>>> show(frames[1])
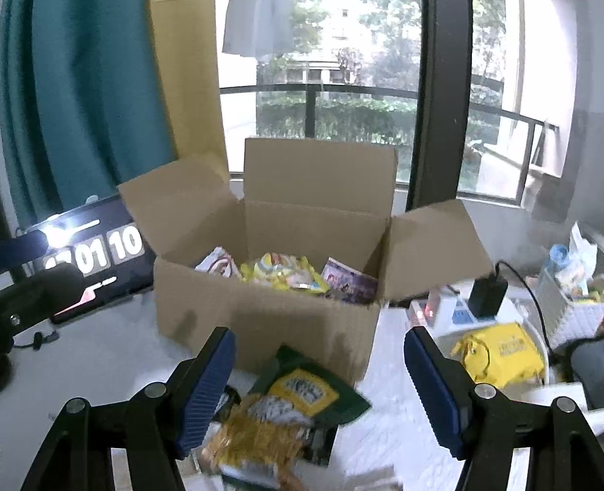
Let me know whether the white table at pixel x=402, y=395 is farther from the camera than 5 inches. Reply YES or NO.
YES

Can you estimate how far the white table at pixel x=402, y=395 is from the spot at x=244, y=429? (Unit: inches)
7.5

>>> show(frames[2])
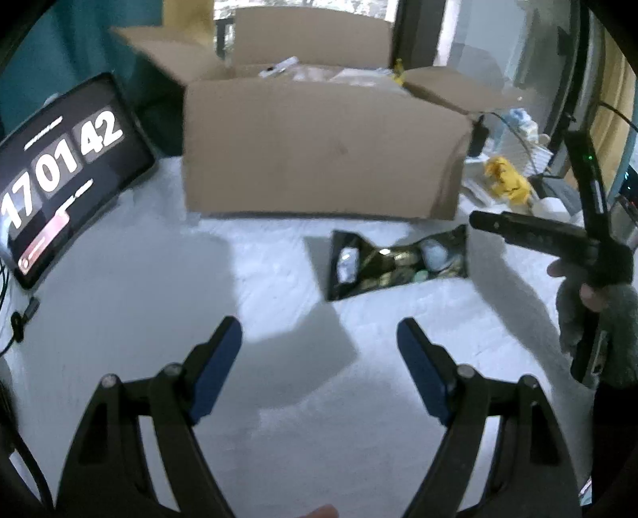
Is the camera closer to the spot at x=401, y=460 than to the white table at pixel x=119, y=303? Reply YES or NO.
YES

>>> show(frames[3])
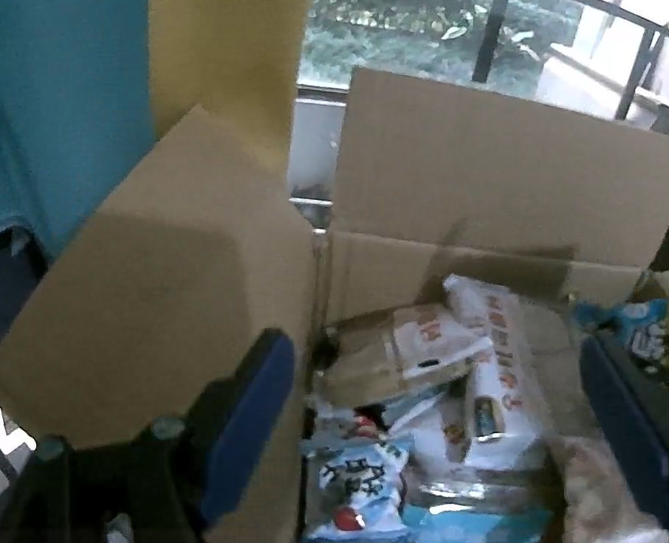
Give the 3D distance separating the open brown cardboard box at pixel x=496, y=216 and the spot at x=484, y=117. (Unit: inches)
2.8

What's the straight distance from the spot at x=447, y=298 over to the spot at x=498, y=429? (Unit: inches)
4.1

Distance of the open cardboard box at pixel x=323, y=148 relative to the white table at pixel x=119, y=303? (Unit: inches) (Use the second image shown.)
8.2

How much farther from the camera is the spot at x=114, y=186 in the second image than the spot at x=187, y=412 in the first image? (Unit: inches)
5.5

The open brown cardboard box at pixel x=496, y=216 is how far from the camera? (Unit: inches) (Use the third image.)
11.6

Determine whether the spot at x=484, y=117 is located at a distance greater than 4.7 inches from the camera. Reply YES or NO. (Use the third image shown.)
YES

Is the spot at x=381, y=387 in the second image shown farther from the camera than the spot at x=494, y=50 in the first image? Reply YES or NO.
NO

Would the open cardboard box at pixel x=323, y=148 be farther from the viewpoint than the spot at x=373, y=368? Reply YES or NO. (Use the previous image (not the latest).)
YES

